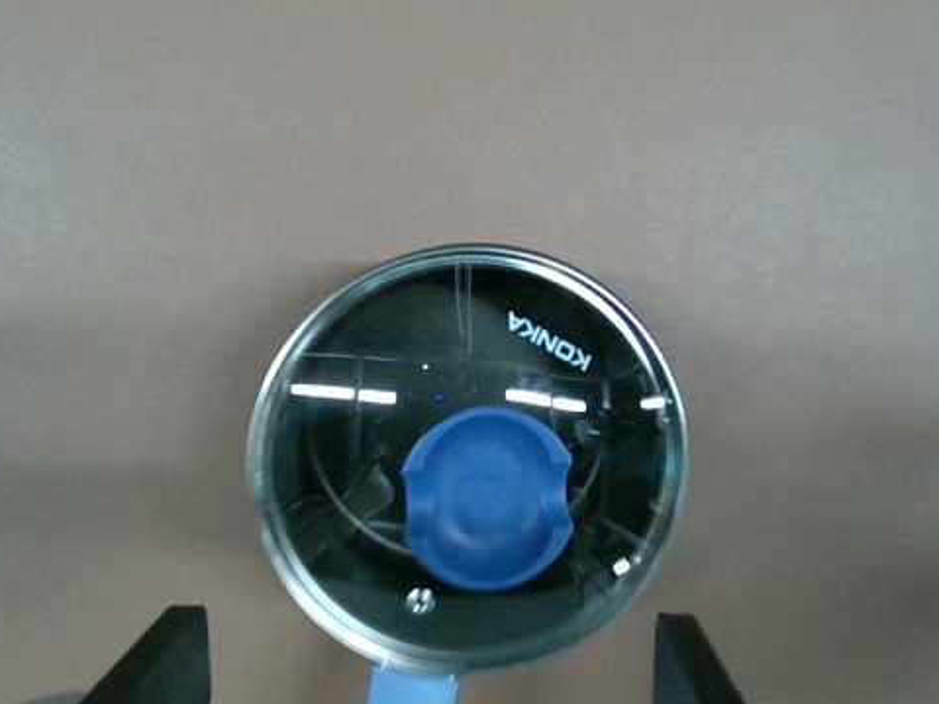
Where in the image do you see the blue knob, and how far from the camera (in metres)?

(483, 501), 0.253 meters

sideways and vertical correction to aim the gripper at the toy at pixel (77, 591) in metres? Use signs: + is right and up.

Not in frame.

